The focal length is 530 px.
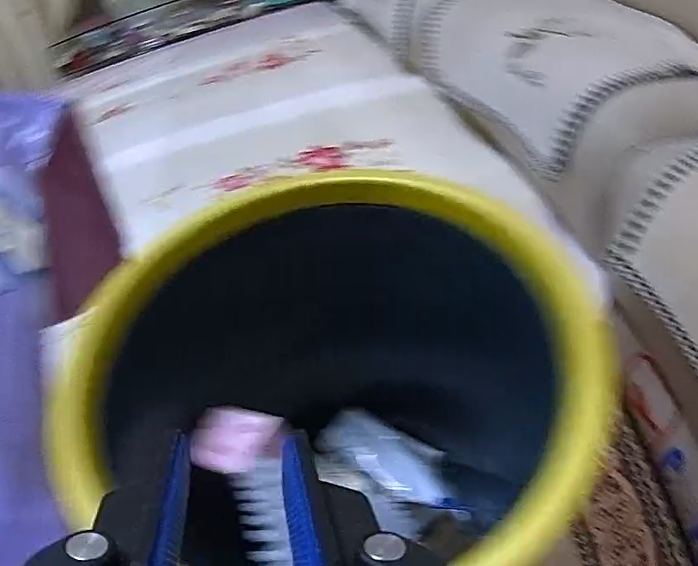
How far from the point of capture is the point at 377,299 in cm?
30.5

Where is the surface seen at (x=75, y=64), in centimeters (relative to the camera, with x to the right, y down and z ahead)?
(-121.3, -105.6, 207.1)

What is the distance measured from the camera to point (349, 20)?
1835mm

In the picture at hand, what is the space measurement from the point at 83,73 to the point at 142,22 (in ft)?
1.195

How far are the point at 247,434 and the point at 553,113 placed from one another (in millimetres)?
735

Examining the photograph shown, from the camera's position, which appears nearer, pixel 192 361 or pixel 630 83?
pixel 192 361

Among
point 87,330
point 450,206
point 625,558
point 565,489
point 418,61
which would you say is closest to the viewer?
point 565,489

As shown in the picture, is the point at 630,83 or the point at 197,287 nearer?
the point at 197,287

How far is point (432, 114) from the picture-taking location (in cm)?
124.1

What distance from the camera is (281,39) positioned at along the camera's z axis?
70.50 inches

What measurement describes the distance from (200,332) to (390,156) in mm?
924

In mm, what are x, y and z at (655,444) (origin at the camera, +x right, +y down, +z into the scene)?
(505, 239, 713)

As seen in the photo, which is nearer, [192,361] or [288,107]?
[192,361]

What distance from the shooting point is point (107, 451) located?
0.645ft

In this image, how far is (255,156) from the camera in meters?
1.212

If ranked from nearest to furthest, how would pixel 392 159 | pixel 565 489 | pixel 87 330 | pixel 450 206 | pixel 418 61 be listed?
pixel 565 489, pixel 87 330, pixel 450 206, pixel 392 159, pixel 418 61

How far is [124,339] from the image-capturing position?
235 millimetres

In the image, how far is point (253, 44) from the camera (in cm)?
181.0

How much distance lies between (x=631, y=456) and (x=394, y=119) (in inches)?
35.58

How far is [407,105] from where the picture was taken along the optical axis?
4.236 ft

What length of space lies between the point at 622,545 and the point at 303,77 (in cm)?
142.3

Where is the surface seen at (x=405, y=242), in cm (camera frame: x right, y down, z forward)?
(3.0, -2.1, 27.9)

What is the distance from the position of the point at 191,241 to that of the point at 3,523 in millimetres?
170
